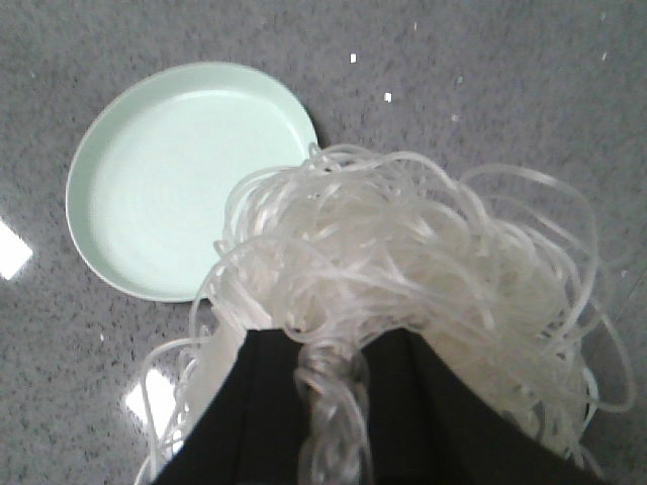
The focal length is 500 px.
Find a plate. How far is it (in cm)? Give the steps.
Pixel: (160, 161)
Edges: (94, 271), (256, 70)
Size in the image = √((256 - 94)² + (271 - 70)²) = 258 px
Actual size ≈ 18.8 cm
Distance = focal length × actual size / size in the image = 500 × 18.8 / 258 = 36.4 cm
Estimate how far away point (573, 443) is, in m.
0.274
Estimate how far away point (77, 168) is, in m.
0.370
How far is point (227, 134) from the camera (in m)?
0.384
